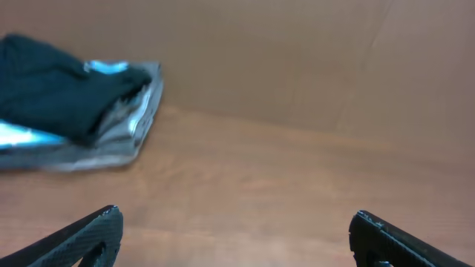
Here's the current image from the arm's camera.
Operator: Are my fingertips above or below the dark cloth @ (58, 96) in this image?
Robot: Below
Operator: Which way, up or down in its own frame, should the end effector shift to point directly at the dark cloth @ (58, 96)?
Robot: Down
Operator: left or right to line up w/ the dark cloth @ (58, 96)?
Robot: Left
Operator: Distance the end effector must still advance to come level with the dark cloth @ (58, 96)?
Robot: 0.24 m
